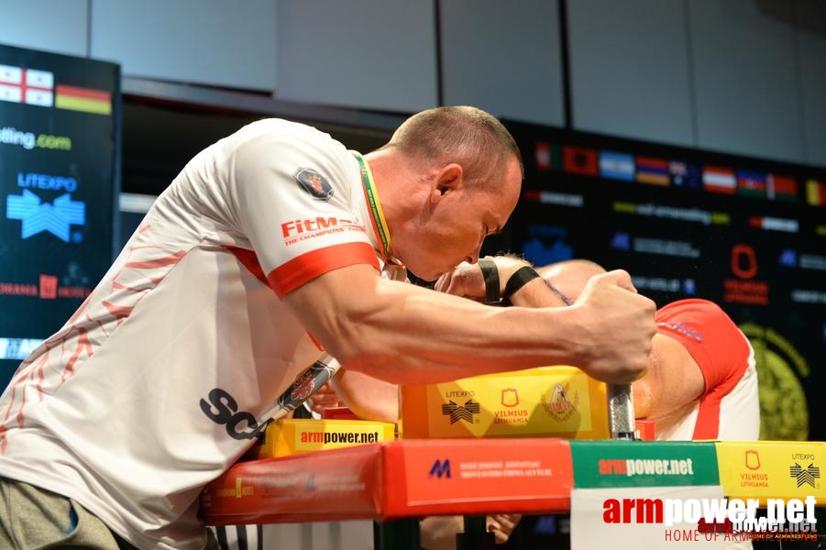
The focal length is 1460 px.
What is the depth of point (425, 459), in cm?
144.8
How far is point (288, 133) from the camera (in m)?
1.77
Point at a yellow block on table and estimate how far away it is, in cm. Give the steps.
Location: (507, 406)
Edges: (401, 410), (606, 402)
Size in pixels = √((606 − 401)² + (410 − 402)²) = 205 px
Actual size ≈ 25.0 cm
Depth = focal length × actual size / size in pixels = 1460 × 25.0 / 205 = 178.0 cm
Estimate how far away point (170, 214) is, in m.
1.89
